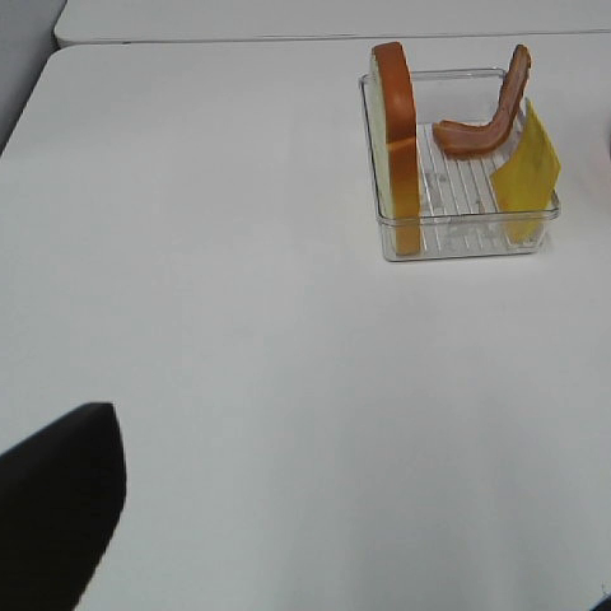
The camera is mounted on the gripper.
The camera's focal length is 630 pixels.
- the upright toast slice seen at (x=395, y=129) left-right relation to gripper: right
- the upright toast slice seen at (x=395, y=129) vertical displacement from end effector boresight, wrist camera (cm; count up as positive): 1.7
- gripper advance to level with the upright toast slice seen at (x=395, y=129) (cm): 31.9
